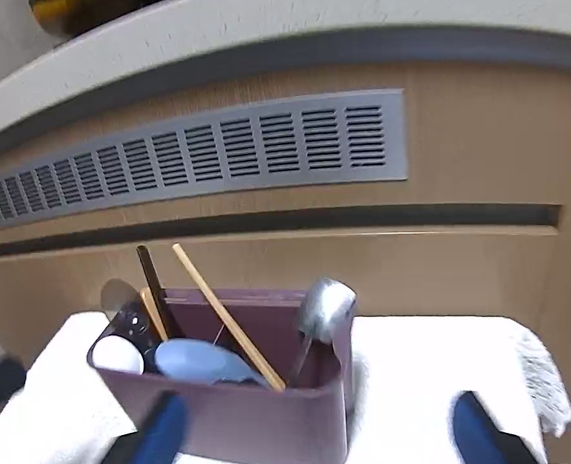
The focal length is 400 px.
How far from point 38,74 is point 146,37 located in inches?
5.58

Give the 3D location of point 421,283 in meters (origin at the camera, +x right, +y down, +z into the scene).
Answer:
(0.136, 0.049, 0.378)

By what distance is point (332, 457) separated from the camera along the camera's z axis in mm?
239

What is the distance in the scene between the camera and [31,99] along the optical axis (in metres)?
0.350

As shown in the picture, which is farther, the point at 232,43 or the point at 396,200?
the point at 396,200

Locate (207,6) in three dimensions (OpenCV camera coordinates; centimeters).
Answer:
(-6.4, -18.2, 27.9)

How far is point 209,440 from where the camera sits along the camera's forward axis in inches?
10.17

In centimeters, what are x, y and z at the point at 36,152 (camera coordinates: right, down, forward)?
(-30.3, -10.6, 41.1)

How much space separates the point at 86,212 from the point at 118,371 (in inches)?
10.21

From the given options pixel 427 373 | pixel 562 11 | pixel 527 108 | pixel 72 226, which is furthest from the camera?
pixel 72 226

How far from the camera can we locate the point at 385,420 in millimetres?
285

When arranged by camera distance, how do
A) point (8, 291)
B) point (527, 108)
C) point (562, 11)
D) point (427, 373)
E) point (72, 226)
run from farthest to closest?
point (8, 291) → point (72, 226) → point (427, 373) → point (527, 108) → point (562, 11)

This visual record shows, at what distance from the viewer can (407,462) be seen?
0.246 meters

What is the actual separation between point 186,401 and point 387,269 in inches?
9.13

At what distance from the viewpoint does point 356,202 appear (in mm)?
356

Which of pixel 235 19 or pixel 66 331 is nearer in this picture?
pixel 235 19

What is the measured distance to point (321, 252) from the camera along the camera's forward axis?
1.282 ft

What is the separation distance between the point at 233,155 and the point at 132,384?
0.713ft

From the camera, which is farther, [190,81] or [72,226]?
[72,226]

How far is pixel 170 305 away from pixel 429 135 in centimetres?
25.3

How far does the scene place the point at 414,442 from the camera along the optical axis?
0.261 m

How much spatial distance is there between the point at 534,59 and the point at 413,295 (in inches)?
10.14

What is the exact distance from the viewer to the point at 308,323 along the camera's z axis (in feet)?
0.866
